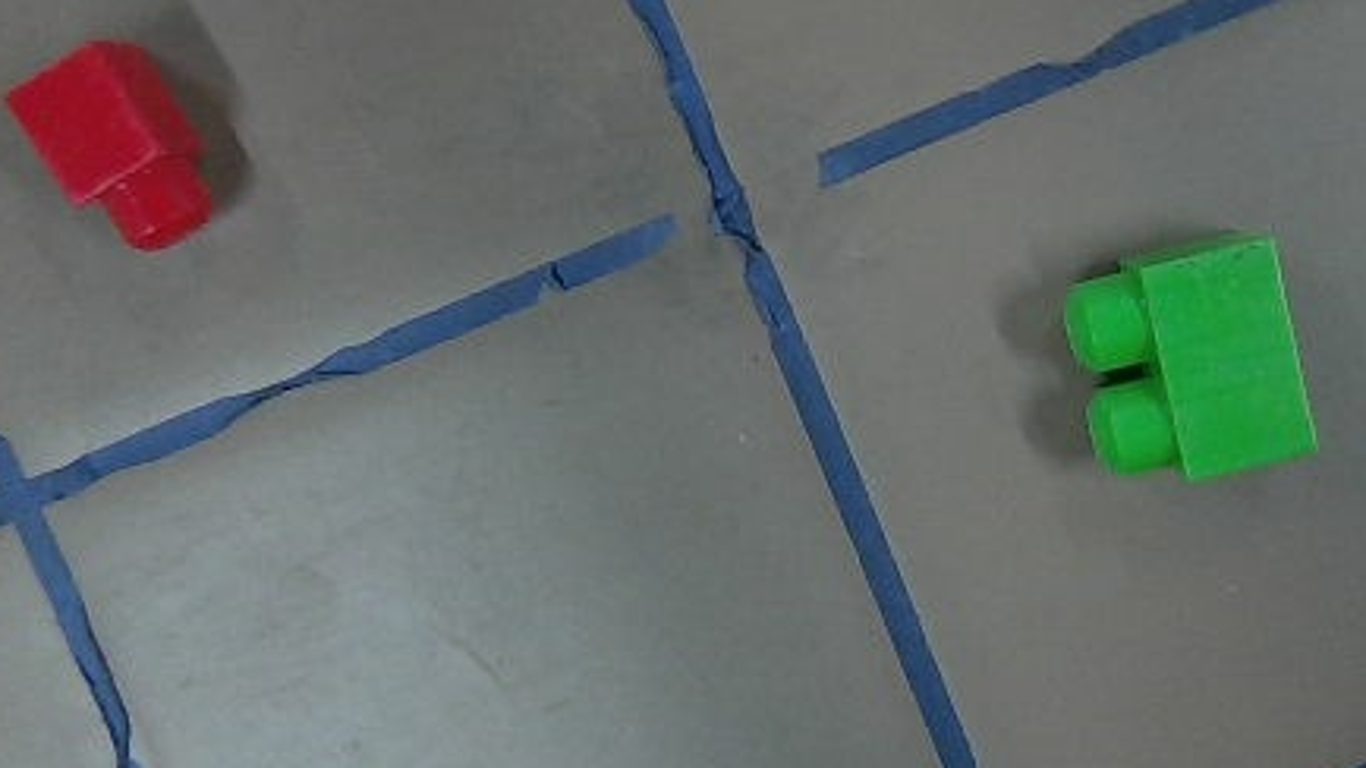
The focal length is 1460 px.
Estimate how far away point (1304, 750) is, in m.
0.46
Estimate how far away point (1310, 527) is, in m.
0.45
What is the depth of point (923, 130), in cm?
43.4
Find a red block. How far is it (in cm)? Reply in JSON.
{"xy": [111, 133], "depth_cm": 40.8}
